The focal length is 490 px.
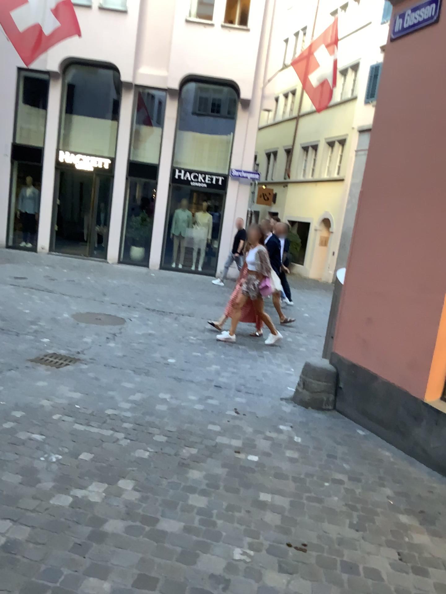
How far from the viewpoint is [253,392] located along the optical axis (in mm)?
4633

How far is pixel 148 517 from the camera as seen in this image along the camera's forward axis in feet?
7.59

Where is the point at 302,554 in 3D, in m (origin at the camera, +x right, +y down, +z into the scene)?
(0.36, 1.18, 2.20)

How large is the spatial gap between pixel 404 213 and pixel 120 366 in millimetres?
2926

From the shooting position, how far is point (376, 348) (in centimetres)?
403

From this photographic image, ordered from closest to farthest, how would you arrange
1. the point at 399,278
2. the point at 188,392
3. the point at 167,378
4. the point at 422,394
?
the point at 422,394 < the point at 399,278 < the point at 188,392 < the point at 167,378

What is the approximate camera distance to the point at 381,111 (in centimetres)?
414

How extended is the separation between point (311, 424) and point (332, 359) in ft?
2.59

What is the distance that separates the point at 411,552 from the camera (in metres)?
2.32

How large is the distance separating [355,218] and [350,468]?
2172 mm

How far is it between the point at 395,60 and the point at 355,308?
2.08 m

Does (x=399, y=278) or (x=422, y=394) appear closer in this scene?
(x=422, y=394)

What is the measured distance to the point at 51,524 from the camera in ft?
7.04

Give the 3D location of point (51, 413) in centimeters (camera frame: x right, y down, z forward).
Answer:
(-118, 85, 342)

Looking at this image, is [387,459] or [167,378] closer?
[387,459]

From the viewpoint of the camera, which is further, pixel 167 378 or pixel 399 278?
pixel 167 378

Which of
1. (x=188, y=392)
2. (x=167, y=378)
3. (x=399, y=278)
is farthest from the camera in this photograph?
(x=167, y=378)

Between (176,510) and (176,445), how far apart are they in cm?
80

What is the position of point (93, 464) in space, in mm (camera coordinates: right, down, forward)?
(-724, 974, 2764)

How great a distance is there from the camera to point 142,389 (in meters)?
4.23

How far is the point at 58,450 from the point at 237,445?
116cm

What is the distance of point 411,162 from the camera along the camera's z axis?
3.79m

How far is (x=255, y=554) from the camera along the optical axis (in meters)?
2.14
